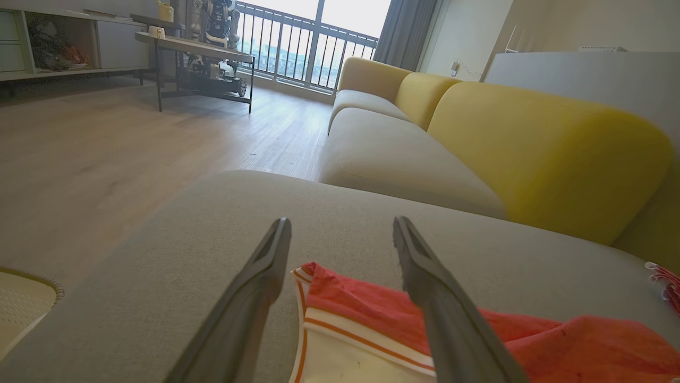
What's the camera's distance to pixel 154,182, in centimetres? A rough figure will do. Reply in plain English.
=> Looking through the camera, pixel 154,182 is about 103 cm away.
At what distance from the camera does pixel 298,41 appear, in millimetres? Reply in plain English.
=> Relative to the camera, pixel 298,41 sits at a depth of 3630 mm.
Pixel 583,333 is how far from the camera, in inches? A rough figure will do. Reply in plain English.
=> In this image, the depth of pixel 583,333 is roughly 10 in.
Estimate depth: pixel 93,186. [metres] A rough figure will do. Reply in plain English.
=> Pixel 93,186 has a depth from the camera of 0.91 m.
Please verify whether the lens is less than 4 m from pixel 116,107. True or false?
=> true
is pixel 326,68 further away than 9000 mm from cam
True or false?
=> false
